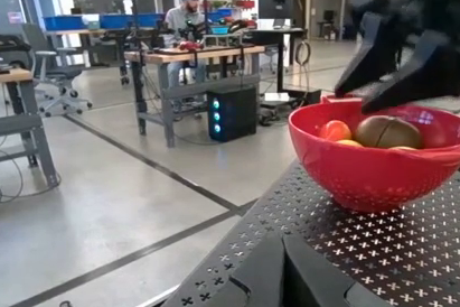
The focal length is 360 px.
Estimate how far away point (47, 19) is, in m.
4.702
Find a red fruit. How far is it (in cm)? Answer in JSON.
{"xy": [336, 131], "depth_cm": 34.4}
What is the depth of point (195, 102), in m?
3.970
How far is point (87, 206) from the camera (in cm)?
244.3
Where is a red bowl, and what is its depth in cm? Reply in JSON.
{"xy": [375, 178], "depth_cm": 25.6}
